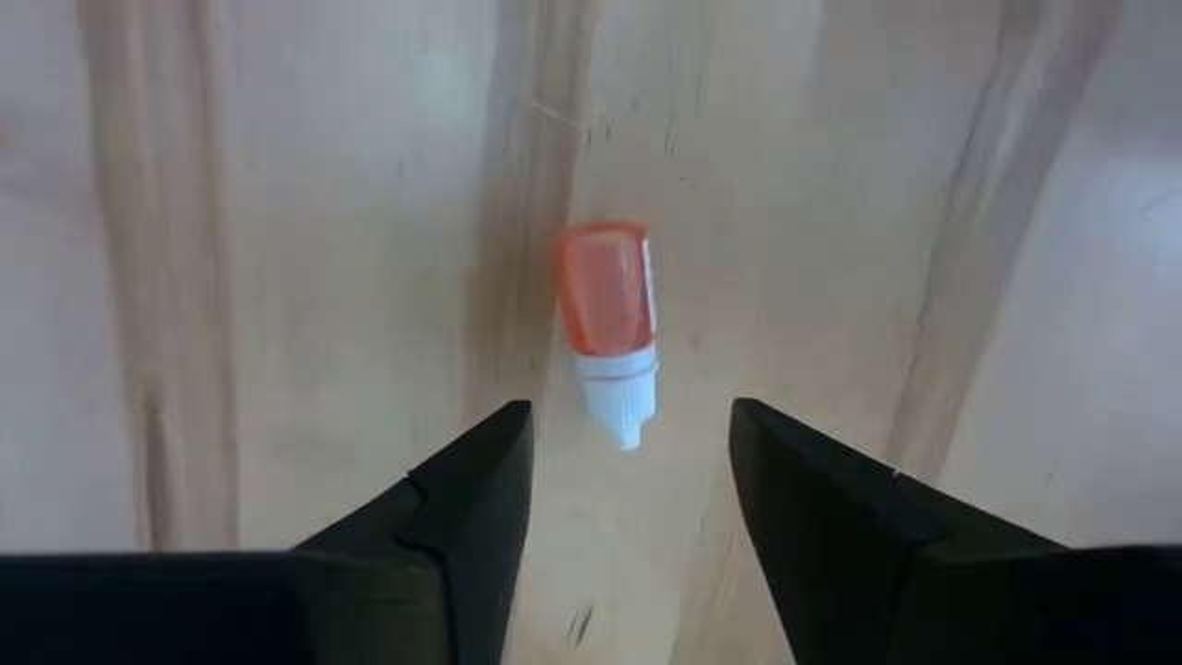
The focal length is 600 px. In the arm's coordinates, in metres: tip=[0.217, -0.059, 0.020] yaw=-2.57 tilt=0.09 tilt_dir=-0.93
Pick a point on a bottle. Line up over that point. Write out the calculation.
Bottle: at (604, 265)
Spot straight below the gripper: (639, 393)
Gap right in the image ≈ -0.007 m
Gap up in the image ≈ 0.026 m
Image right, in the arm's axes = (cos(yaw), sin(yaw)) = (cos(-2.57), sin(-2.57)) = (-0.841, -0.541)
Image up, in the arm's axes = (-sin(yaw), cos(yaw)) = (0.541, -0.841)
Move = gap right × image right + gap up × image up = -0.007 × (-0.841, -0.541) + 0.026 × (0.541, -0.841) = (0.020, -0.018) m
New position = tip + move = (0.217, -0.059) + (0.020, -0.018) = (0.237, -0.077) m
Distance to move = √(0.020² + (-0.018)²) = 0.027 m
Already lined up (within 0.02 m)? 0.027 ≥ 0.02, so no
